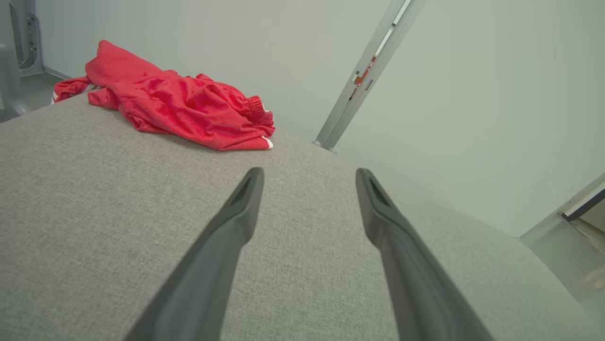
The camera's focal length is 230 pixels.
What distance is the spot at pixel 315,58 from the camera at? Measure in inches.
~26.5 inches.
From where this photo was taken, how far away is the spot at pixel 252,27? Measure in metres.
~0.645 metres.
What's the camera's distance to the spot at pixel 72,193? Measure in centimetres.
~19.7 centimetres.
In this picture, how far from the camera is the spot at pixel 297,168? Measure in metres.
~0.366 metres.
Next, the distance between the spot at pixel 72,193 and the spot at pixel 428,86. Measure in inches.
~31.7 inches.
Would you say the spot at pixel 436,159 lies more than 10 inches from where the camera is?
Yes.
